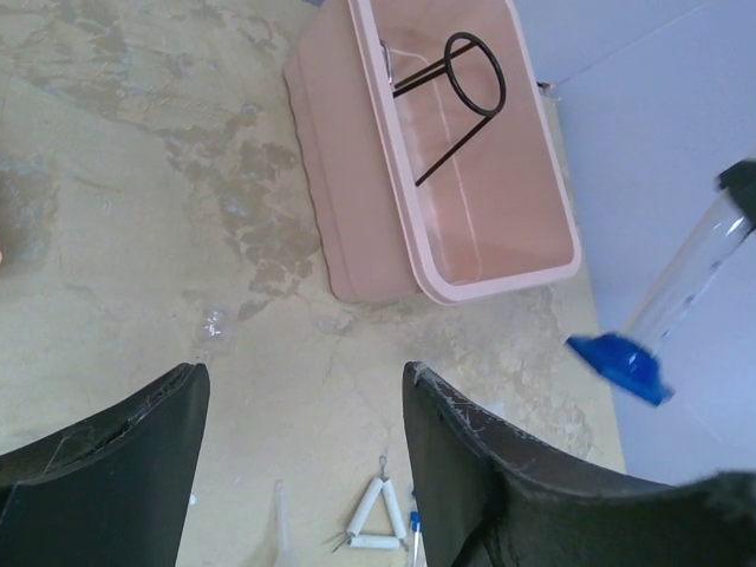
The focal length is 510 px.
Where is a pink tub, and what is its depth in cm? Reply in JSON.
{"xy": [467, 236], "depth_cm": 55.4}
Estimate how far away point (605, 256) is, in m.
0.757
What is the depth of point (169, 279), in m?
0.393
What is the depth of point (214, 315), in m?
0.408
